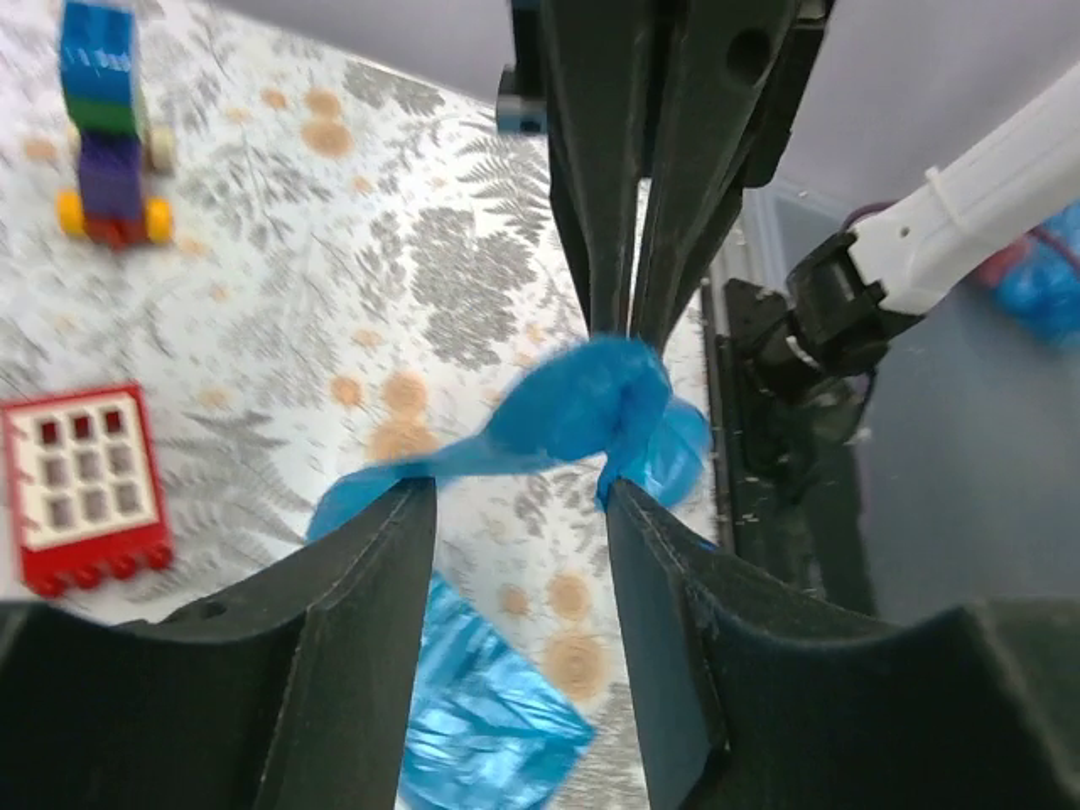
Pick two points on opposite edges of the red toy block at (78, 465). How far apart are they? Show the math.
Real span ≈ 9.9 cm
Edges: (66, 394), (100, 581)
Apparent span = √((100 - 66)² + (581 - 394)²) = 190 px
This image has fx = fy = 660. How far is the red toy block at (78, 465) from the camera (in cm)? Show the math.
Distance from the camera = focal length · real span / apparent span = 660 · 9.9 / 190 = 34.4 cm
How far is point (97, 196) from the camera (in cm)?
38.8
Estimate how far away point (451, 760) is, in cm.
35.3
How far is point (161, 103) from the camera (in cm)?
49.4
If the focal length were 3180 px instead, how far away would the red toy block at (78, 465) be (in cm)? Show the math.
Distance from the camera = focal length · real span / apparent span = 3180 · 9.9 / 190 = 165.7 cm
